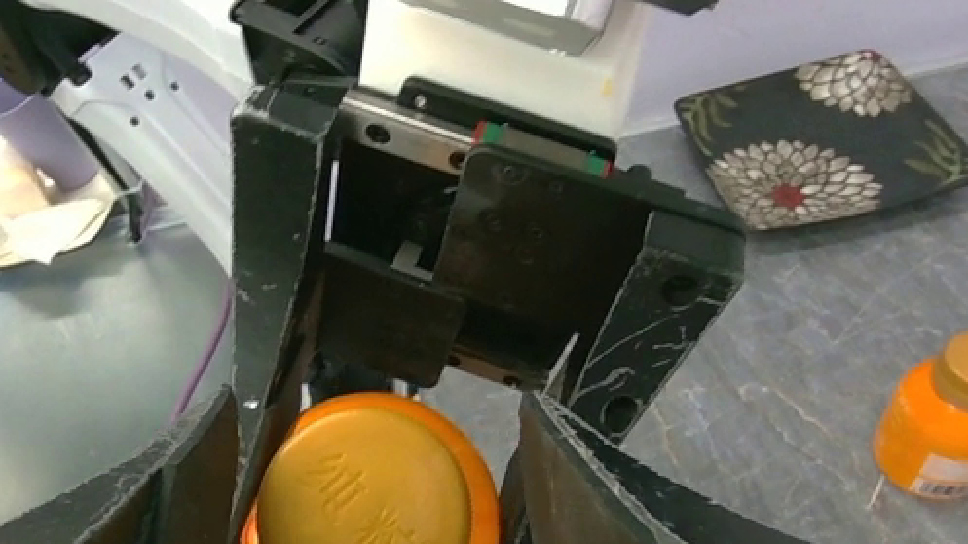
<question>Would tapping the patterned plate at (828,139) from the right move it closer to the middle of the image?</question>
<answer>yes</answer>
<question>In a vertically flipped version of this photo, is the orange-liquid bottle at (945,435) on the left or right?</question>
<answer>right</answer>
